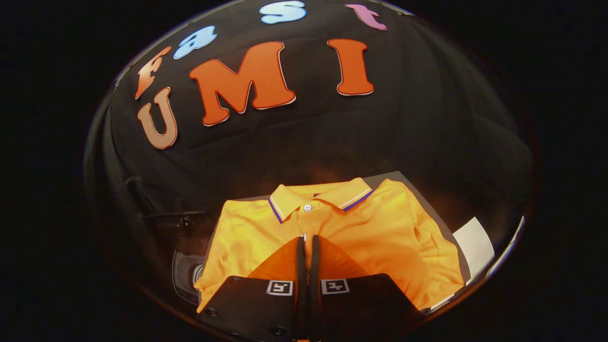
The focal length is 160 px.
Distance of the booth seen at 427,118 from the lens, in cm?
55.3 cm.
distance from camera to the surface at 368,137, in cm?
62.5 cm.
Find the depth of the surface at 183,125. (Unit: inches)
18.7 in.
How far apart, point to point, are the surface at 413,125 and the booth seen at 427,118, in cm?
10.7 cm.
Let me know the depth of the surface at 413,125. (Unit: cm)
58.5 cm.
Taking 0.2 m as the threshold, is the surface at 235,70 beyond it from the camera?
Yes.
